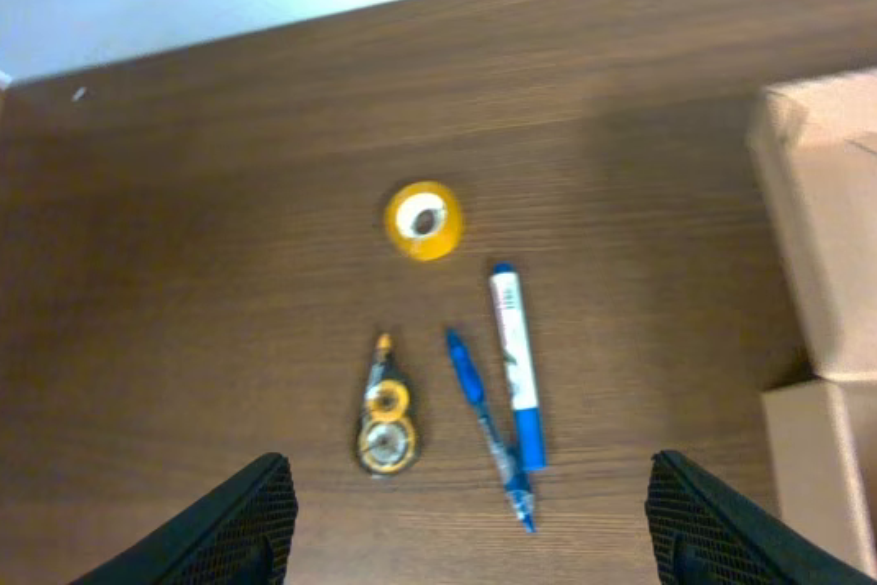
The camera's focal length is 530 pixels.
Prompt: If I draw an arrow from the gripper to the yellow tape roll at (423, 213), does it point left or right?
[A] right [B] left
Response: [B]

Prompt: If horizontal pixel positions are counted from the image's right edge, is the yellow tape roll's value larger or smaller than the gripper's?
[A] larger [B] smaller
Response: [A]

